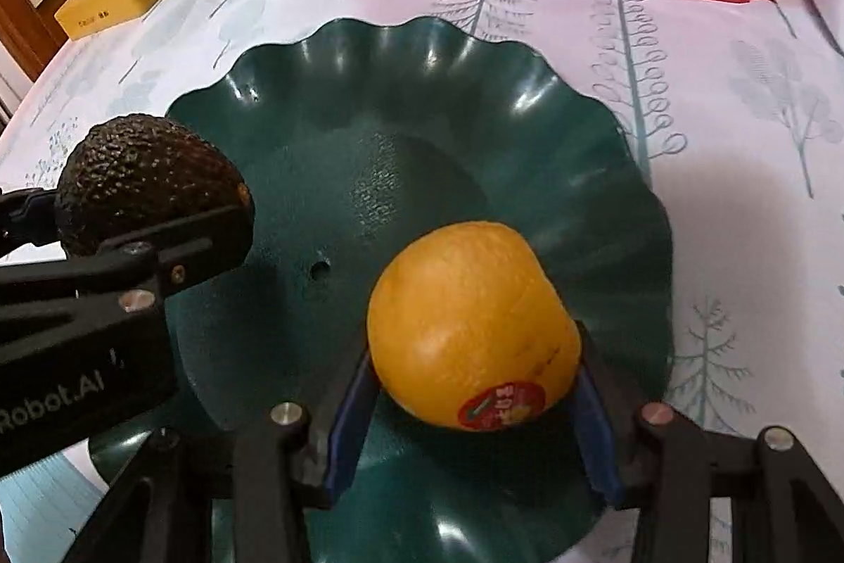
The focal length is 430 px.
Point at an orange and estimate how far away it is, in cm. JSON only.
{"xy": [470, 332], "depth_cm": 8.5}
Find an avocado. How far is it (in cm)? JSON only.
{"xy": [138, 170], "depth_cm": 9.6}
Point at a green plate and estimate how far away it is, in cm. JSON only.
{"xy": [364, 138], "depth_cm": 17.9}
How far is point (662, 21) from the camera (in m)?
0.217
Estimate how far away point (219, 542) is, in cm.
9.4
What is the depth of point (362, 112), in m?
0.186
